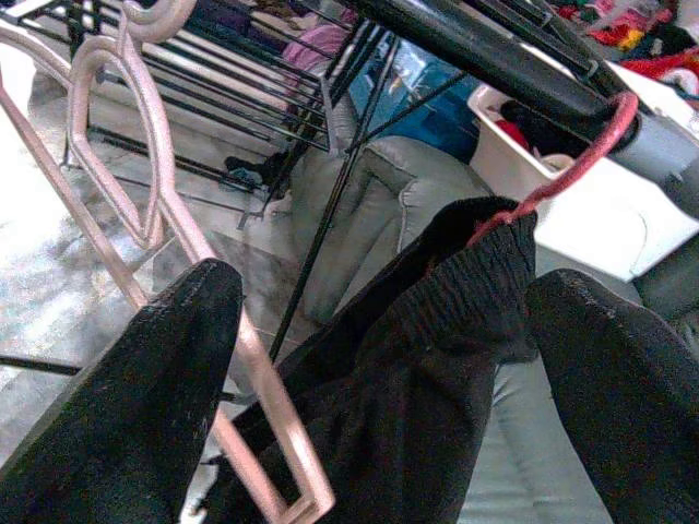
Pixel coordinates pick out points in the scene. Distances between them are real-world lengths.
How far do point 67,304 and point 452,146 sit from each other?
0.853 metres

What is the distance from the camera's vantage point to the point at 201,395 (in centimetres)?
7.9

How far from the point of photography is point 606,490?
0.076 meters

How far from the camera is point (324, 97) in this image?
926mm

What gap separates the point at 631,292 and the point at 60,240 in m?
1.201

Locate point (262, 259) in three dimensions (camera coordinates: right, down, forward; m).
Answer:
(-0.240, 0.005, 1.203)

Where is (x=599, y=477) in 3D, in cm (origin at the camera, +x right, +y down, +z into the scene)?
(4.3, 3.9, 7.7)

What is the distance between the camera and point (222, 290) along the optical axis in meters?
0.088

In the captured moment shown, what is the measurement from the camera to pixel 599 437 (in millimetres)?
76

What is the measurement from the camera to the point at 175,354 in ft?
0.221

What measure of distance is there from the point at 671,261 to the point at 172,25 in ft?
3.360

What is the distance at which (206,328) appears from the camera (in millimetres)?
80

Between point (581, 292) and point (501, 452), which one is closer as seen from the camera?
point (581, 292)

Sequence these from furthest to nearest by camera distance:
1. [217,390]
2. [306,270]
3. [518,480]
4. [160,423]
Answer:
[306,270] > [518,480] > [217,390] > [160,423]

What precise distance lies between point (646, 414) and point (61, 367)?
0.914 metres

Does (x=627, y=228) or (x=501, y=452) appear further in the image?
(x=627, y=228)

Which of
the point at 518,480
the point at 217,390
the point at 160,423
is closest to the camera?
the point at 160,423

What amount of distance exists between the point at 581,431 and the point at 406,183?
0.750 meters

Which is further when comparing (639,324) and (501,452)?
(501,452)

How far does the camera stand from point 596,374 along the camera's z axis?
0.250ft

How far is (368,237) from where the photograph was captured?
0.881 meters

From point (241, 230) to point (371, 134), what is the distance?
23.82 inches

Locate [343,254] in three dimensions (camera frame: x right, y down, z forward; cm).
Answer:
(-1.5, -0.5, 92.1)
